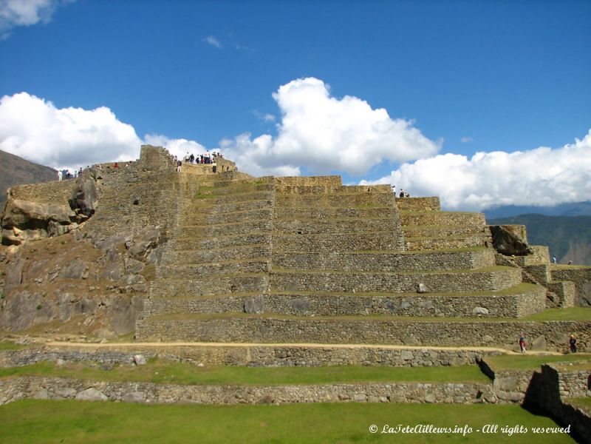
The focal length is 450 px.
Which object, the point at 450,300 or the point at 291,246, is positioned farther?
the point at 291,246

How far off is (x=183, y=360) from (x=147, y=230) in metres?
12.1

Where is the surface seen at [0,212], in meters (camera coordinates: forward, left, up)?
(44.62, 29.16, 0.91)

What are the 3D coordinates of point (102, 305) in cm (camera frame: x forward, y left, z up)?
(2866, 1226, -532)

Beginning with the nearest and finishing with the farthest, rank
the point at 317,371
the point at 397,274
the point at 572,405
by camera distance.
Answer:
the point at 572,405, the point at 317,371, the point at 397,274

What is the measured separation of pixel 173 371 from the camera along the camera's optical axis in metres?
21.8

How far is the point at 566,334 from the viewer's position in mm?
21391

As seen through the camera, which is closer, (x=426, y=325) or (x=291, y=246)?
(x=426, y=325)

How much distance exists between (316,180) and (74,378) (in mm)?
21286

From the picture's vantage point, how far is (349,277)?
25.8 m

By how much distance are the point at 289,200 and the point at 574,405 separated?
70.5 ft

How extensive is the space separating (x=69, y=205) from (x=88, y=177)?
8.80ft

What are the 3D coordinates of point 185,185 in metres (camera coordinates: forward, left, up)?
(34.53, 8.39, 2.80)

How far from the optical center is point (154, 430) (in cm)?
1723

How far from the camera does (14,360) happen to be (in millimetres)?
24094

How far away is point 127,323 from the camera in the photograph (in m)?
27.7

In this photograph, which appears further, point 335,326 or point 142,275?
point 142,275

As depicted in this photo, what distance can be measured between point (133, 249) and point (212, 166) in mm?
11388

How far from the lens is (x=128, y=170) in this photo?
35.6 meters

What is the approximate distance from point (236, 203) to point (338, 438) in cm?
2033

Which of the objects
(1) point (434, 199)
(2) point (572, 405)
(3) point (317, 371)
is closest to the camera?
(2) point (572, 405)

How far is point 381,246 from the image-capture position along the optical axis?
1093 inches

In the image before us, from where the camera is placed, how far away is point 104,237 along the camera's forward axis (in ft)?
109
